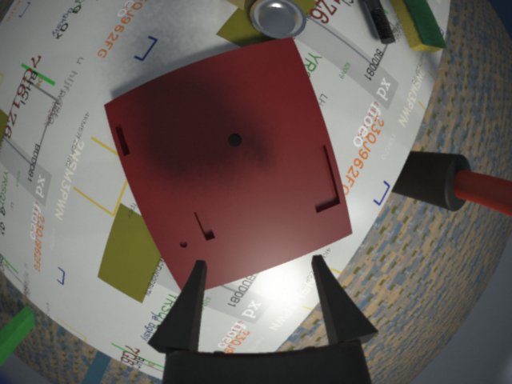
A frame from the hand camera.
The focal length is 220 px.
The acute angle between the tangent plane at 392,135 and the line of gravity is 90 degrees.
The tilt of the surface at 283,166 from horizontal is 0 degrees.
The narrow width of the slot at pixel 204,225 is 1 centimetre.
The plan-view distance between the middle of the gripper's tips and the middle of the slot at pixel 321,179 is 8 centimetres.
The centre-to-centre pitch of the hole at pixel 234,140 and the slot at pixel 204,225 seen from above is 8 centimetres.
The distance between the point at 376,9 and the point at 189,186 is 29 centimetres.
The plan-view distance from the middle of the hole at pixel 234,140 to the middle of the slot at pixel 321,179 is 9 centimetres.
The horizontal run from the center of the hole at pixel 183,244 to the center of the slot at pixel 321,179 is 14 centimetres.
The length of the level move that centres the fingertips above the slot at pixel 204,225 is 4 centimetres.
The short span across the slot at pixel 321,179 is 3 centimetres.
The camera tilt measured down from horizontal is 77 degrees.
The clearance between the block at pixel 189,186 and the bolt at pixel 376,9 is 12 centimetres.
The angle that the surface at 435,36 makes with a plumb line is 90 degrees.
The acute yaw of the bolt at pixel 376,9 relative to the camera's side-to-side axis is 78 degrees.
